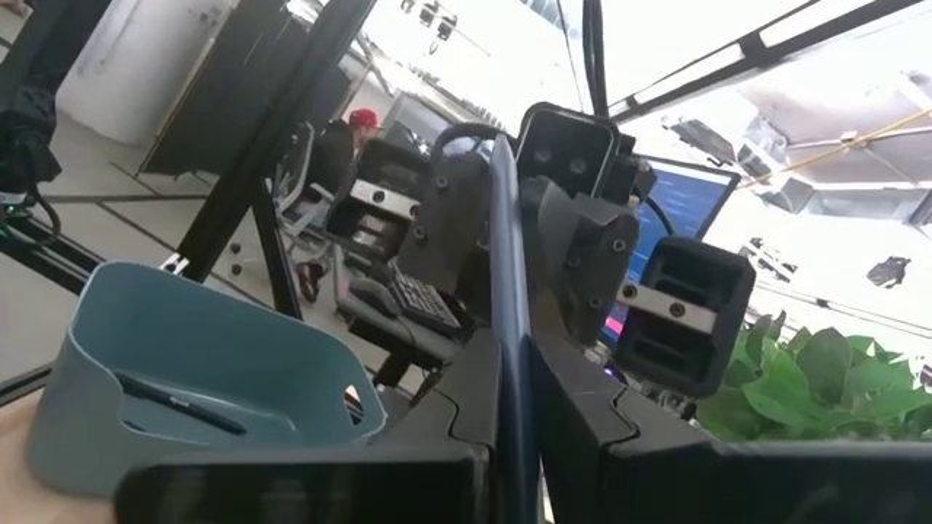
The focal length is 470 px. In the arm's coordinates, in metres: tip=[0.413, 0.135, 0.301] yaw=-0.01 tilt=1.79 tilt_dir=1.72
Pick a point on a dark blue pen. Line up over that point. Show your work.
Dark blue pen: pixel (503, 291)
Going straight down, the gripper lands at: (513, 344)
Gap right in the picture ~ -0.008 m
Gap up in the picture ~ 0.005 m
Picture right, in the arm's axes = (cos(yaw), sin(yaw)) = (cos(-0.01), sin(-0.01)) = (1.000, -0.010)
Picture up, in the arm's axes = (-sin(yaw), cos(yaw)) = (0.010, 1.000)
Move = gap right * picture right + gap up * picture up = -0.008 * (1.000, -0.010) + 0.005 * (0.010, 1.000) = (-0.008, 0.005) m
New position = tip + move = (0.413, 0.135) + (-0.008, 0.005) = (0.405, 0.140) m
Length of the move = sqrt((-0.008)**2 + 0.005**2) = 0.009 m
Already lined up (within 0.02 m)? 0.009 < 0.02, so yes
